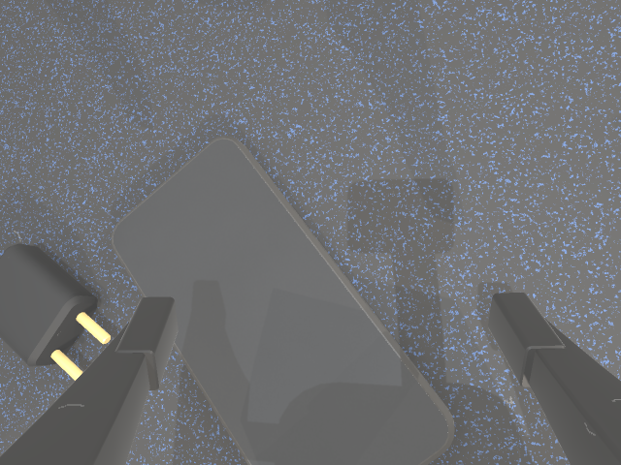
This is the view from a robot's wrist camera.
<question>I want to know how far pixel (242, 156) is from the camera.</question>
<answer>22.8 cm</answer>
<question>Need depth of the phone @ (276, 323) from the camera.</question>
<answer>21.4 cm</answer>
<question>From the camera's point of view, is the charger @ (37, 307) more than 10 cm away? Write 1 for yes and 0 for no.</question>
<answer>1</answer>
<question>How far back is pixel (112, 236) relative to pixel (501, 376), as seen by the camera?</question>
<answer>4.0 cm</answer>
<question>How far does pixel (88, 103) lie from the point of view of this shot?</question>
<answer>26.1 cm</answer>
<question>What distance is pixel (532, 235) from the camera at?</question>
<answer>20.4 cm</answer>
